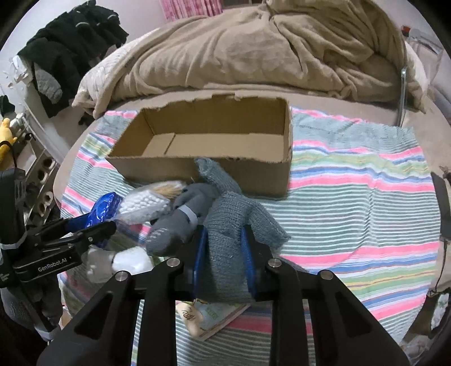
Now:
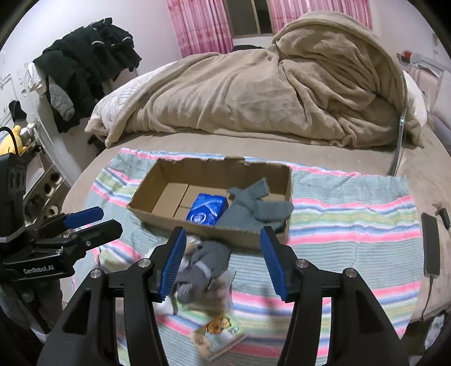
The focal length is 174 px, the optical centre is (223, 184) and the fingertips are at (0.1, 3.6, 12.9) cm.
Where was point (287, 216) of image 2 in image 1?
[287, 148]
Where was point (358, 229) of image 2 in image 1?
[370, 173]
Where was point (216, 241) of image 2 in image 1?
[204, 183]
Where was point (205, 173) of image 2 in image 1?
[192, 116]
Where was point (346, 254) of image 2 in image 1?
[361, 199]
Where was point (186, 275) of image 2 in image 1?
[166, 222]
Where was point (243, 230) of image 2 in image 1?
[234, 157]
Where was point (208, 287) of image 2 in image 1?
[193, 236]
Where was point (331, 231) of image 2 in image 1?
[341, 173]
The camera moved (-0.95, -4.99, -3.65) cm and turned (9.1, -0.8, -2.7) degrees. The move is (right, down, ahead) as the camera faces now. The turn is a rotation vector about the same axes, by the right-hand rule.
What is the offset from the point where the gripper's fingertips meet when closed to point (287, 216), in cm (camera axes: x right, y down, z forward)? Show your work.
In image 1: (287, 148)
Lens distortion: too large to triangulate
Depth by eye ≈ 19.2 cm
Right of the camera ≈ 7.5 cm
Down from the camera ≈ 3.8 cm
Offset = (right, down, depth) − fingertips = (7.5, 3.8, 19.2) − (0.1, 3.6, 12.9) = (7.4, 0.2, 6.3) cm
Would closing now pinch that exact spot? no
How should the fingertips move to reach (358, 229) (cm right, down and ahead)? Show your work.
In image 1: (370, 173)
Lens distortion: too large to triangulate
Depth by eye ≈ 20.7 cm
Right of the camera ≈ 21.4 cm
Down from the camera ≈ 7.2 cm
Offset = (right, down, depth) − fingertips = (21.4, 7.2, 20.7) − (0.1, 3.6, 12.9) = (21.3, 3.6, 7.8) cm
Would closing now pinch that exact spot? no
